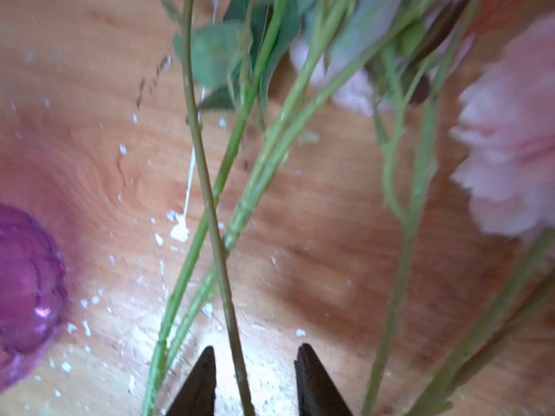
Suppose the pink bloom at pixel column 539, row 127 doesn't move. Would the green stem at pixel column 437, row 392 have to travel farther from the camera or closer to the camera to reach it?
closer
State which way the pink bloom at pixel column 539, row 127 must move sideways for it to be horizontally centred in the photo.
left
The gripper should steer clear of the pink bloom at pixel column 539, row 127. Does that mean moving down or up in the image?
down
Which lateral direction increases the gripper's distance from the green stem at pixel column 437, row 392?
left
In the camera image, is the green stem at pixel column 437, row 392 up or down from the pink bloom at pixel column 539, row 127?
down
